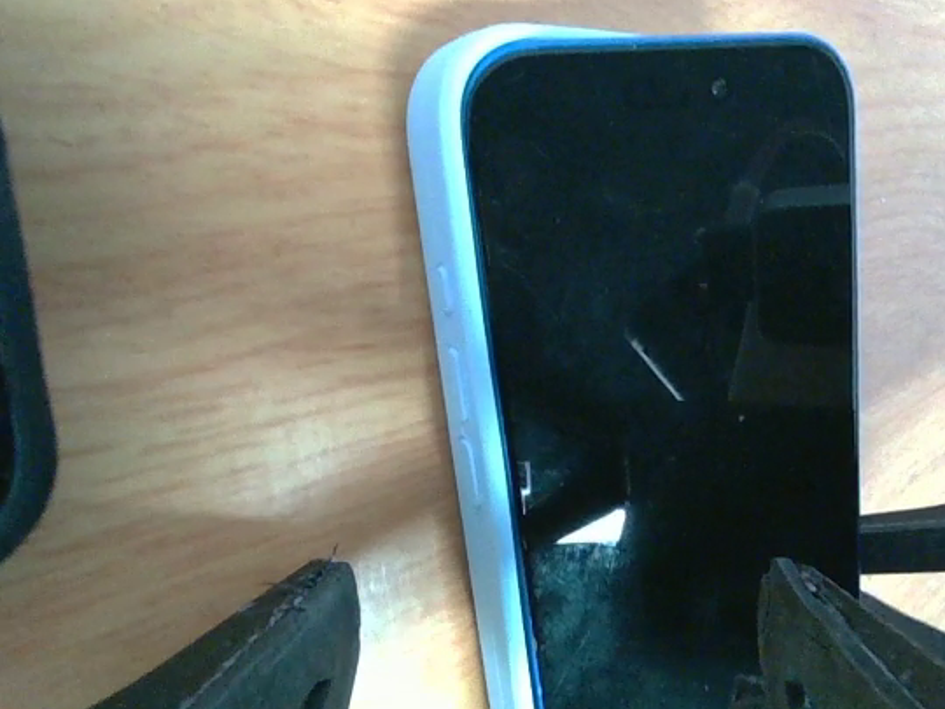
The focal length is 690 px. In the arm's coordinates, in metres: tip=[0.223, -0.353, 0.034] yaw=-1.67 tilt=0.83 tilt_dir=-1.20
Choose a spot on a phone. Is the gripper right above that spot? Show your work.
Phone: at (636, 205)
Going straight down, the gripper lands at: (494, 570)
Offset right in the picture ≈ 0.020 m
Offset up in the picture ≈ 0.056 m
Picture right, in the arm's axes = (cos(yaw), sin(yaw)) = (cos(-1.67), sin(-1.67)) = (-0.099, -0.995)
Picture up, in the arm's axes = (-sin(yaw), cos(yaw)) = (0.995, -0.099)
Move = offset right · picture right + offset up · picture up = 0.020 · (-0.099, -0.995) + 0.056 · (0.995, -0.099) = (0.054, -0.025) m
New position = tip + move = (0.223, -0.353) + (0.054, -0.025) = (0.277, -0.378) m
Distance to move = √(0.054² + (-0.025)²) = 0.060 m
Lined up (within 0.02 m)? 0.060 ≥ 0.02, so no
